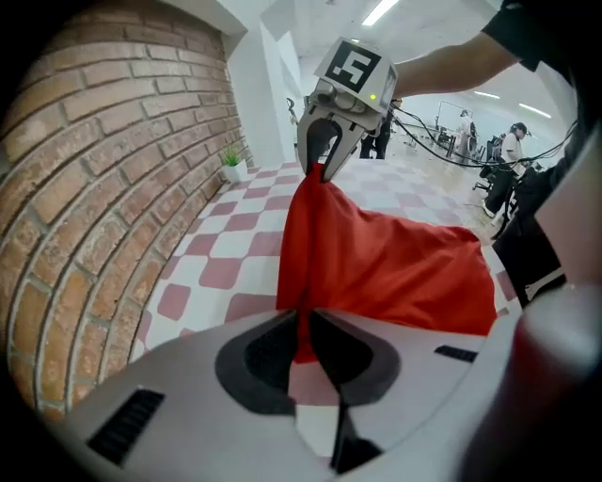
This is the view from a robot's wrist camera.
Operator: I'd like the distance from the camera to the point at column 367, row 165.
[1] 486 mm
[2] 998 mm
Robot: 1
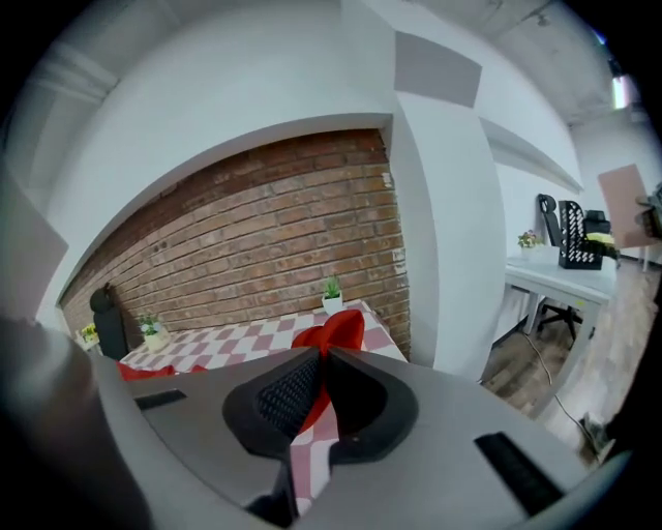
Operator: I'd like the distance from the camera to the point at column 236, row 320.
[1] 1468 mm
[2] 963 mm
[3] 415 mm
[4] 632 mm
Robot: 4
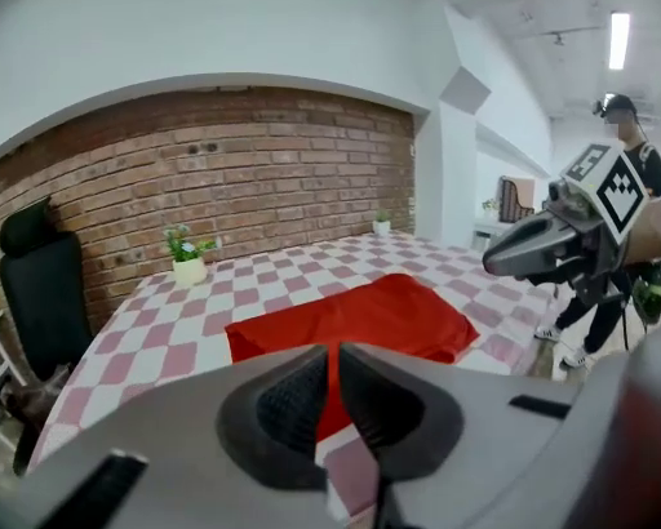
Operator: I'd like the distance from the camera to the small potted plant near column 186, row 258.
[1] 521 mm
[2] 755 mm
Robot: 1
